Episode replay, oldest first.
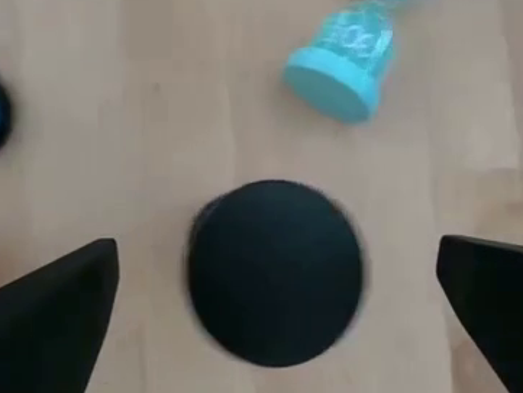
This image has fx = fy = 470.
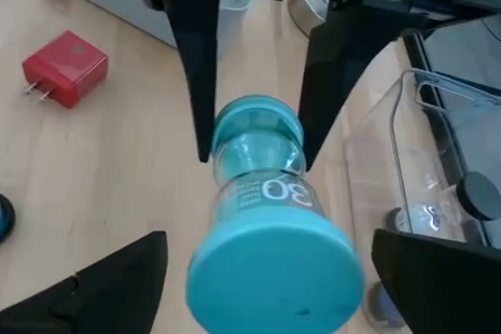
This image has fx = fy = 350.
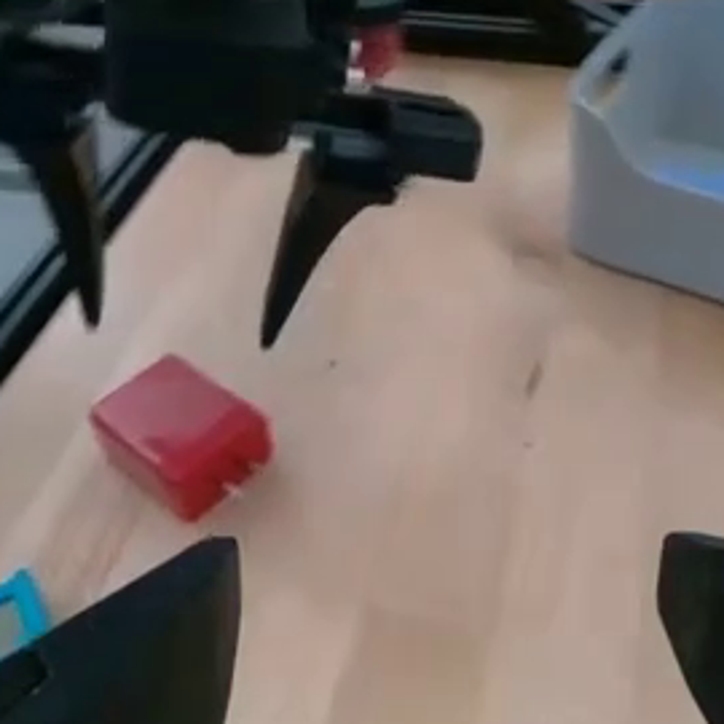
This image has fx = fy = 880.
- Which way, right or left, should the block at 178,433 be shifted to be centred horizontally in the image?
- right
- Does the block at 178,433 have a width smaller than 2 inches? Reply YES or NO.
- NO
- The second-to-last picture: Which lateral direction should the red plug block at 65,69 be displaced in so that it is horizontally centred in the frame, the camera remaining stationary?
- right
